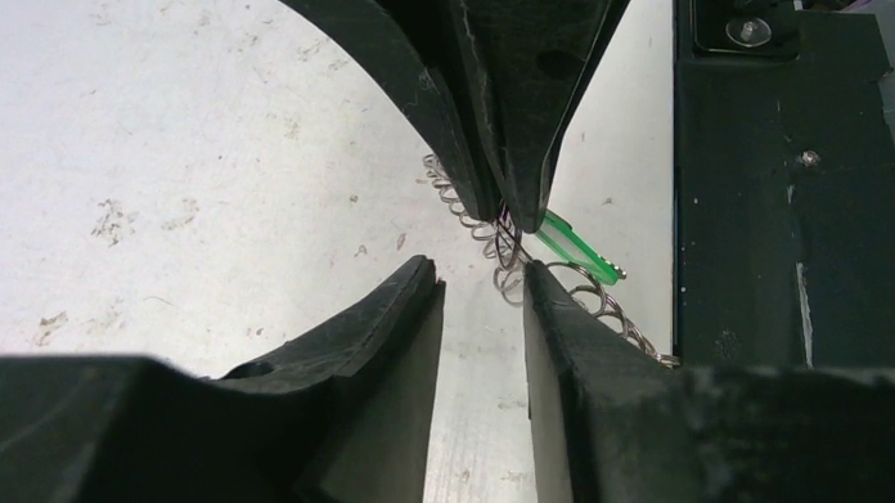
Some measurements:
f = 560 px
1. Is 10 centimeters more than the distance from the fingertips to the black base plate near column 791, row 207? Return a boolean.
false
